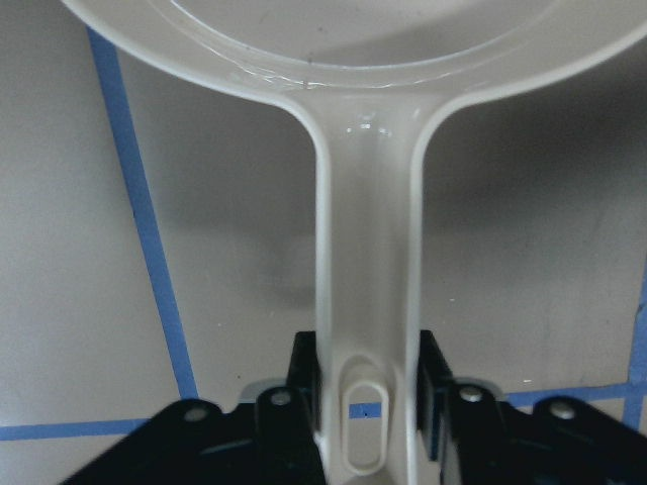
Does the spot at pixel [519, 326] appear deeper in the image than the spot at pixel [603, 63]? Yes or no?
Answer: Yes.
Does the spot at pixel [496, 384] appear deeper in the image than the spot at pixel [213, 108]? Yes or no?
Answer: Yes.
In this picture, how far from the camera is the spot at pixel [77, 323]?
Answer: 24 cm.
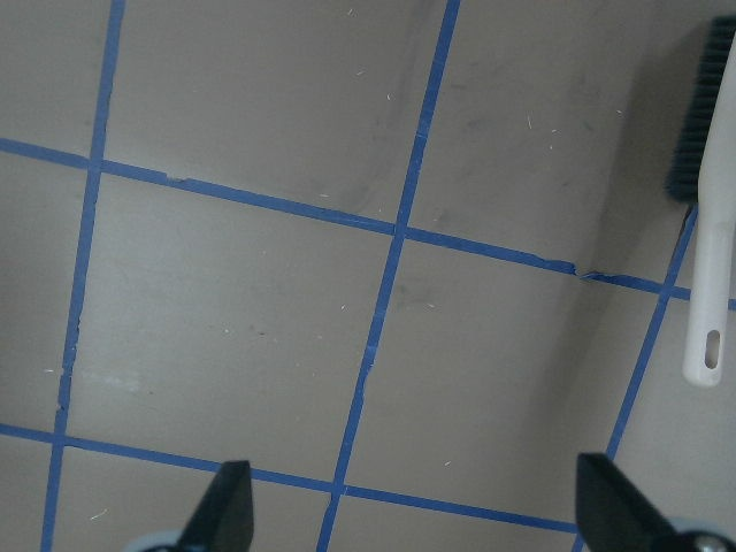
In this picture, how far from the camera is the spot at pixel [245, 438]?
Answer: 47 cm.
